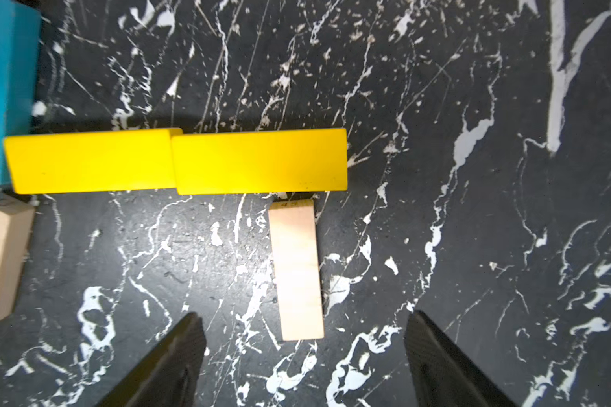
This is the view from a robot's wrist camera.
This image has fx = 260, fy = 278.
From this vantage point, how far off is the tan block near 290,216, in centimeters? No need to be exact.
Around 14 centimeters.

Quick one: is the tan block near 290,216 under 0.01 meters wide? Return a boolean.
False

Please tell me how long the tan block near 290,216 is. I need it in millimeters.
Around 77 millimeters.

